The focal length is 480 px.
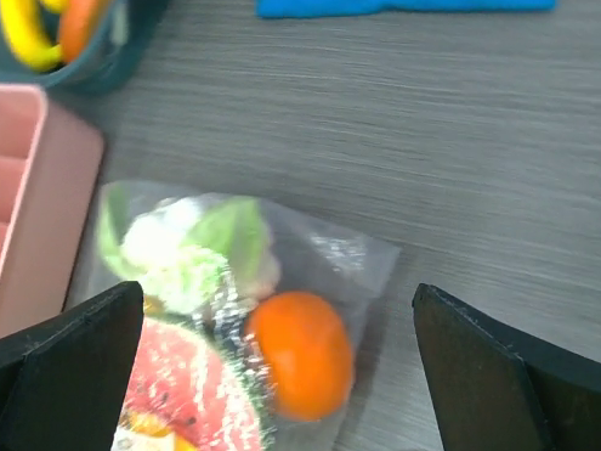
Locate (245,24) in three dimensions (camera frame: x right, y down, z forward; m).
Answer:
(-0.051, -0.184, 0.438)

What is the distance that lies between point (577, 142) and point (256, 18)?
0.284 meters

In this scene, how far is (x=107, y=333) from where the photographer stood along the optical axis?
11.8cm

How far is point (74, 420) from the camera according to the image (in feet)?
0.328

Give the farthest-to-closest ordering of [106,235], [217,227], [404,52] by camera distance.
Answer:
[404,52]
[106,235]
[217,227]

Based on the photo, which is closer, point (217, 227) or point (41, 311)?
point (217, 227)

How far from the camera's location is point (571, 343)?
298mm

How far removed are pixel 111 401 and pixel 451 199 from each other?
0.914ft

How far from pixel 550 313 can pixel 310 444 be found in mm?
188

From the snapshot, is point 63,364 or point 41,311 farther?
point 41,311

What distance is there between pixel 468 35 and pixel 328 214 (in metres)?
0.169

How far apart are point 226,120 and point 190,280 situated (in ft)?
0.621

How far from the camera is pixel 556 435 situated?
7.3cm

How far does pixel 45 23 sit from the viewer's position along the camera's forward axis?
0.524m

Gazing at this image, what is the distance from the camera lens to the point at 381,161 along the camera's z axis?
0.367 metres

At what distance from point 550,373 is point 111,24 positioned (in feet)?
1.415

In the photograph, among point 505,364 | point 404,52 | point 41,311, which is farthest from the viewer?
point 41,311

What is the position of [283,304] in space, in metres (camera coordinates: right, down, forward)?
(-0.011, 0.050, 0.302)

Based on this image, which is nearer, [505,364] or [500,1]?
[505,364]

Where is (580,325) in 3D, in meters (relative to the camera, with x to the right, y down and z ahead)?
(0.175, 0.062, 0.299)

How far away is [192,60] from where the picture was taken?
1.486 ft

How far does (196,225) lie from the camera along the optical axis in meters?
0.287

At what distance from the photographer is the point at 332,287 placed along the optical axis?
36.0 centimetres
